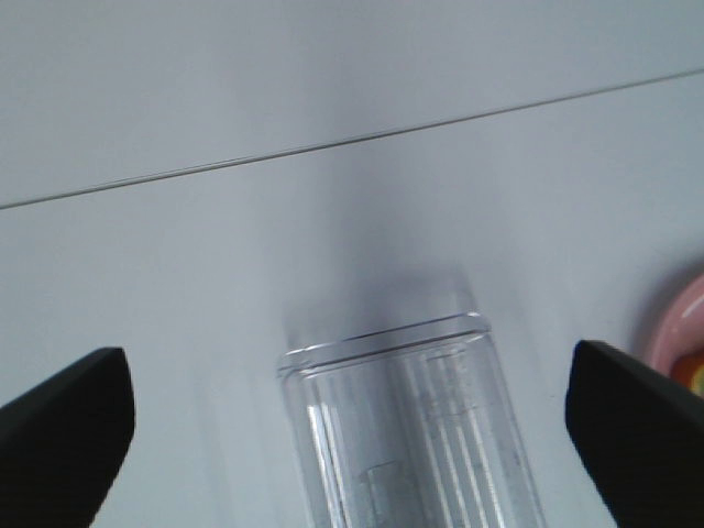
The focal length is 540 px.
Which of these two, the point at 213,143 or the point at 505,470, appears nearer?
the point at 505,470

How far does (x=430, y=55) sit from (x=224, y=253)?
0.704 ft

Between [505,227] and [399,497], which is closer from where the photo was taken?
[399,497]

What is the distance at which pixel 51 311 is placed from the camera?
0.384m

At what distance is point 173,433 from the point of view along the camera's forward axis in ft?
1.207

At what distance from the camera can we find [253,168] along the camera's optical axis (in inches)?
15.80

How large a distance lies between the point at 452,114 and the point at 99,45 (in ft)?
0.904

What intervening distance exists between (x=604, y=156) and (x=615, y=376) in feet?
1.102

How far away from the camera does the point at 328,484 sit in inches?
14.31

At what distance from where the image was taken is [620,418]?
102 mm

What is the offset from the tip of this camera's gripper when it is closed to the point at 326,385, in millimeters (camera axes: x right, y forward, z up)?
(-16, 254, -69)

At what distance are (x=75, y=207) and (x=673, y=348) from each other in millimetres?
427

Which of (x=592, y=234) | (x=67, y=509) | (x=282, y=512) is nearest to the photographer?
(x=67, y=509)

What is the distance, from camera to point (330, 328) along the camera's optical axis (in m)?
0.380

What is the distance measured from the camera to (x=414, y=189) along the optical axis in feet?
1.302

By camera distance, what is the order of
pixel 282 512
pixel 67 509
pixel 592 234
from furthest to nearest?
pixel 592 234, pixel 282 512, pixel 67 509

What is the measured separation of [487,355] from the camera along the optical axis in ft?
1.230

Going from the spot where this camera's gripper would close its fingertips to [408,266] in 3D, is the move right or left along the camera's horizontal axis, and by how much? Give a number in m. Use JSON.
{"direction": "right", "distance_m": 0.042}

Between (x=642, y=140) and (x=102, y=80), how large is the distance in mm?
404

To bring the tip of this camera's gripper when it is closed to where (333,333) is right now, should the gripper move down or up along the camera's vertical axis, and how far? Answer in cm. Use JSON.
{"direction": "down", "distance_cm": 3.4}

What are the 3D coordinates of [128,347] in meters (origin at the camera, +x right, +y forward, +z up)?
(-0.153, 0.379, -0.074)

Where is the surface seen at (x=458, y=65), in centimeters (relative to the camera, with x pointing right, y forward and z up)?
(8.2, 41.3, 13.2)

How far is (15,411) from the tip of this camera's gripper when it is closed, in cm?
6.3

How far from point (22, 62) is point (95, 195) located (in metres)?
0.124

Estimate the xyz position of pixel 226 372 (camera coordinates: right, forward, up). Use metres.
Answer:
(-0.085, 0.375, -0.091)

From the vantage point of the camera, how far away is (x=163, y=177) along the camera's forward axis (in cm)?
40.3
